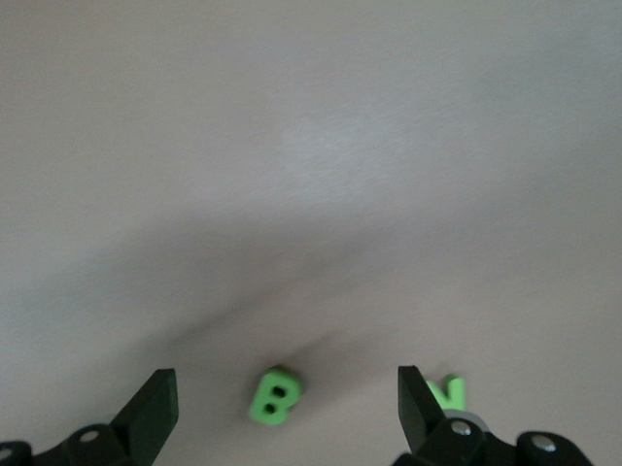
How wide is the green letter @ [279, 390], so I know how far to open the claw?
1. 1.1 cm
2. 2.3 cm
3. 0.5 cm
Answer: 2. 2.3 cm
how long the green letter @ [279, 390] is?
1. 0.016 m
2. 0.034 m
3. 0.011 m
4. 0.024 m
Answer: 2. 0.034 m
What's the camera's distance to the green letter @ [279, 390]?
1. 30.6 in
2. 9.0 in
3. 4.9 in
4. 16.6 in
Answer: 2. 9.0 in
